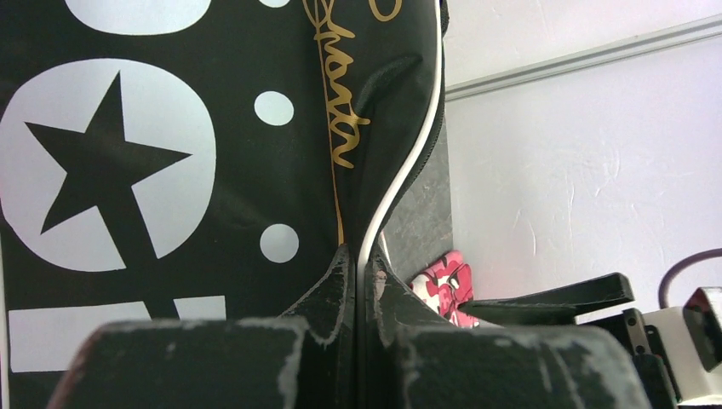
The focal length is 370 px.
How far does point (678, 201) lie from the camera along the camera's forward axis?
0.65 m

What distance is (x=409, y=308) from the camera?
0.271ft

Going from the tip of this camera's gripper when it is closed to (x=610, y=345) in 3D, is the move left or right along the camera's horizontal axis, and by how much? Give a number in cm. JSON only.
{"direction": "right", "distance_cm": 2.4}

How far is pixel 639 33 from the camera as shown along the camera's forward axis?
0.67 m

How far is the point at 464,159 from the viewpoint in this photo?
86.1cm

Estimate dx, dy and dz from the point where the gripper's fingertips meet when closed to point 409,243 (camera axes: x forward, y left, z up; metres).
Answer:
(0.490, -0.075, -0.046)

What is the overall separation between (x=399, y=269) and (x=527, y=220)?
1.135 ft

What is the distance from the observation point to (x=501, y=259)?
803mm

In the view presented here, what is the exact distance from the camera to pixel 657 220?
663mm

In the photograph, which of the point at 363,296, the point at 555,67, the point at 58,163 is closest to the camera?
the point at 363,296

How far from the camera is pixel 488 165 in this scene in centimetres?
83.1

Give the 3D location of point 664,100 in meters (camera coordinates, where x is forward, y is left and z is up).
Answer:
(0.668, -0.546, 0.194)

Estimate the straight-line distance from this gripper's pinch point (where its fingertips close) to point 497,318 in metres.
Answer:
0.20

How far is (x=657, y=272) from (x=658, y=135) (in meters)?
0.25

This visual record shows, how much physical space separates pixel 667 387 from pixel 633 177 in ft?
1.90

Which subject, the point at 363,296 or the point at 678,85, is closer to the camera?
the point at 363,296

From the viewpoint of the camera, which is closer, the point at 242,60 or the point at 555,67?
the point at 242,60

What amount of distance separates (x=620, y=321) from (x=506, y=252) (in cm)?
54.1

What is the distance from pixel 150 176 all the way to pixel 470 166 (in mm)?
796

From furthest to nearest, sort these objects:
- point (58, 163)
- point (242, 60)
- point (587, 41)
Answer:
point (587, 41), point (242, 60), point (58, 163)

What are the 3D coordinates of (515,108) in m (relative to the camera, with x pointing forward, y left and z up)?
(0.807, -0.327, 0.214)

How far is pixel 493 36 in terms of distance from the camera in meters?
0.66

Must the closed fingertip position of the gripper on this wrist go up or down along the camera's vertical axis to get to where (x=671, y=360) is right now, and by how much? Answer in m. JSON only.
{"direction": "down", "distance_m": 0.083}

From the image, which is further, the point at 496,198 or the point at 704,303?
the point at 496,198

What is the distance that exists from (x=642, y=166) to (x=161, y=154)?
808 millimetres

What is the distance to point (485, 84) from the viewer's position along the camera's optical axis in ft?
2.73

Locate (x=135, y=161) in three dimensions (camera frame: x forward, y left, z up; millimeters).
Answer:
(124, 78, 15)
